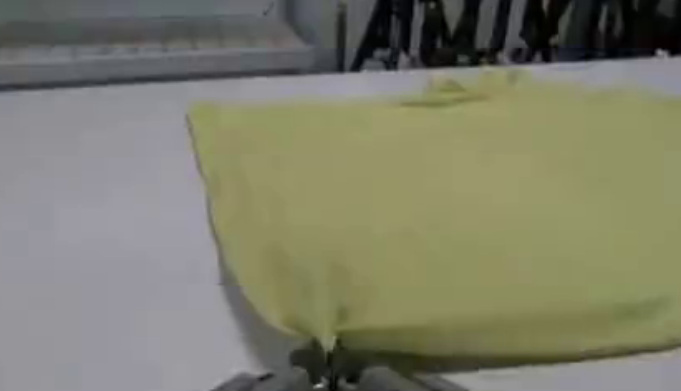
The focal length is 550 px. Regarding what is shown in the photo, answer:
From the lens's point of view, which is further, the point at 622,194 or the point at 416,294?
the point at 622,194

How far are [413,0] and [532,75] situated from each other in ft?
1.863

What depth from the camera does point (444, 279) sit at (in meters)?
0.304

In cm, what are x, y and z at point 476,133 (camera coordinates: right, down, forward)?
(12.4, -5.7, 52.0)

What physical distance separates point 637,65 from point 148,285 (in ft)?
2.489

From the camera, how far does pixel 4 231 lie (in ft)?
1.097

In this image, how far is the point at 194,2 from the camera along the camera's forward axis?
4.465ft

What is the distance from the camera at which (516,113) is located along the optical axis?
578mm

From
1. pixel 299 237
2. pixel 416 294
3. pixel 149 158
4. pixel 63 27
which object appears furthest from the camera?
pixel 63 27

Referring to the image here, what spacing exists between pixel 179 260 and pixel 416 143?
0.253m

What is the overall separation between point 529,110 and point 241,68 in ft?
2.102

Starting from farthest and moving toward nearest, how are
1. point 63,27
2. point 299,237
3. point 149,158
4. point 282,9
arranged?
point 282,9 → point 63,27 → point 149,158 → point 299,237

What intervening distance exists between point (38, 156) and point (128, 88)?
207mm

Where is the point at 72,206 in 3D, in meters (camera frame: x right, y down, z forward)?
(-0.188, 0.007, 0.368)

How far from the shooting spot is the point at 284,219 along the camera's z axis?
34.9 centimetres

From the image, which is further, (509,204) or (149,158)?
(149,158)

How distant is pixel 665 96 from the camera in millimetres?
649

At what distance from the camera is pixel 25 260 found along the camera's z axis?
306 millimetres

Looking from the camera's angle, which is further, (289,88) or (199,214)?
(289,88)

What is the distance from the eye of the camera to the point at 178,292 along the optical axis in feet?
0.945

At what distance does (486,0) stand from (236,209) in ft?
3.841

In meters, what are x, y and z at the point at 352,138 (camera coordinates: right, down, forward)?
(0.009, -0.050, 0.489)

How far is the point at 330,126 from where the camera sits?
515 millimetres
